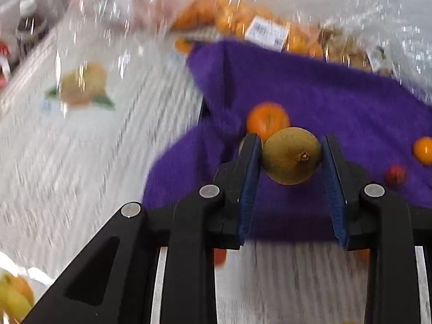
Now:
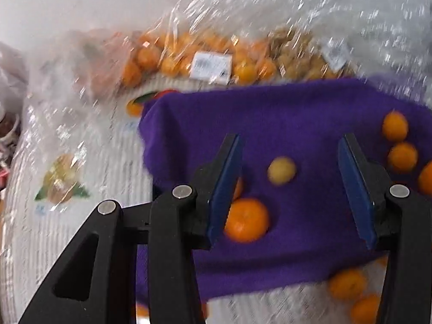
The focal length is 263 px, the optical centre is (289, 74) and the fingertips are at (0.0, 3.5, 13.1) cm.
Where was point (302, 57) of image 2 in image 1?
[346, 51]
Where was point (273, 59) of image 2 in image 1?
[321, 46]
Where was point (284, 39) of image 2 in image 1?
[333, 33]
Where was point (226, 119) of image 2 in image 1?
[276, 77]
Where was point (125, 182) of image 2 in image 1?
[161, 104]
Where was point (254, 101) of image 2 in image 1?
[303, 70]
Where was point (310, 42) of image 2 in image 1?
[358, 39]
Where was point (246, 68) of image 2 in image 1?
[299, 43]
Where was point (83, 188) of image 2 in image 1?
[108, 99]
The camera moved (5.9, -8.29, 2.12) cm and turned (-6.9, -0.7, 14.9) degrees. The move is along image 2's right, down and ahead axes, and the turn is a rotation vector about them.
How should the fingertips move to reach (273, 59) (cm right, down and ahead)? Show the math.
Same point in image 1: (321, 46)
Lens distortion: small
Without the rotation = (321, 46) rotated by (6.9, 0.7, -14.9) degrees = (312, 6)
Shift in y = 6 − 59 = -53 px
Pixels from centre = 6 − 74 = -68 px
Depth = (focal length × move down − pixels from centre × move ahead) / shift = (263 × (-8.29) − (-68) × 2.12) / (-53) = (-2180.27 − (-144.16)) / (-53) = -2036.11 / (-53) = 38.4 cm
Right of the camera = (x − centre x) × depth / focal length = (273 − 289) × 38.4 / 263 = -2.3 cm
Down from the camera = (y − centre y) × depth / focal length = (59 − 74) × 38.4 / 263 = -2.2 cm
From the fingertips = (right, down, depth) − fingertips = (-2.3, -2.2, 38.4) − (0.0, 3.5, 13.1) = (-2.3, -5.7, 25.3) cm
Would the fingertips close on that exact spot? no
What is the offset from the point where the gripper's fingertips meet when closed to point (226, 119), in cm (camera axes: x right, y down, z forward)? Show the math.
Same point in image 1: (276, 77)
Lens distortion: small
Without the rotation = (276, 77) rotated by (6.9, 0.7, -14.9) degrees = (276, 48)
Shift in y = 48 − 119 = -71 px
Pixels from centre = 48 − 74 = -26 px
Depth = (focal length × move down − pixels from centre × move ahead) / shift = (263 × (-8.29) − (-26) × 2.12) / (-71) = (-2180.27 − (-55.12)) / (-71) = -2125.15 / (-71) = 29.9 cm
Right of the camera ≈ -7.4 cm
Down from the camera ≈ 5.3 cm
From the fingertips = (right, down, depth) − fingertips = (-7.4, 5.3, 29.9) − (0.0, 3.5, 13.1) = (-7.4, 1.8, 16.8) cm
Would the fingertips close on that exact spot? no
